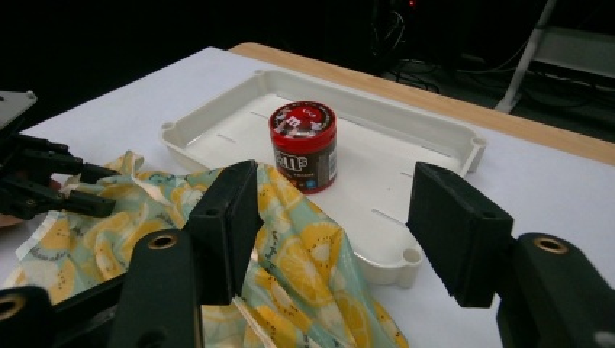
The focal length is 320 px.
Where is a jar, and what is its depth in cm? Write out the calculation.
Location: (303, 145)
Edge pixels: (273, 148), (336, 147)
Size in pixels = sqrt((336 - 273)^2 + (148 - 147)^2) = 63 px
True size ≈ 6.0 cm
Distance = focal length * true size / size in pixels = 320 * 6.0 / 63 = 30.5 cm
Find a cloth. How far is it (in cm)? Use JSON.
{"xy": [305, 267], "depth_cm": 21.5}
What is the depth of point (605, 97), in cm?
153.3
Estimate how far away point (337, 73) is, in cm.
57.1
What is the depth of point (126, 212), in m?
0.32
